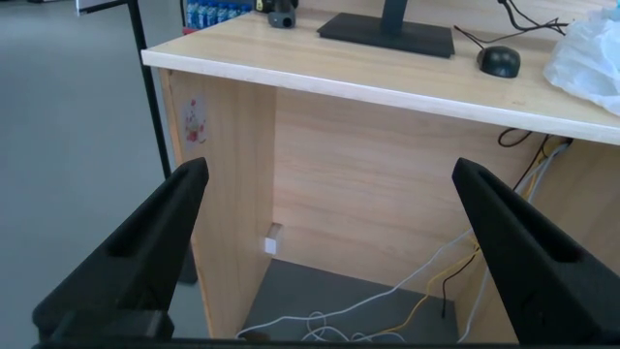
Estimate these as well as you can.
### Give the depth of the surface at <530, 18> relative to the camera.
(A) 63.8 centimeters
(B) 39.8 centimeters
A

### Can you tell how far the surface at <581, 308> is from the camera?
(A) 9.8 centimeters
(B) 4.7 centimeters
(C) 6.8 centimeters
C

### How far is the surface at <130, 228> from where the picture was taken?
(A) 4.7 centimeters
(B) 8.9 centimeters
B

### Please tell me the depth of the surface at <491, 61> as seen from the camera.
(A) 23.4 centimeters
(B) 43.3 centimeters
B

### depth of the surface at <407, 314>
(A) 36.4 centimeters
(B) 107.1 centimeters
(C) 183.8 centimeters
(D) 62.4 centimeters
B

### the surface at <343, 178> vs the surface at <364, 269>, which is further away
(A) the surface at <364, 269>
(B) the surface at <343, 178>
A

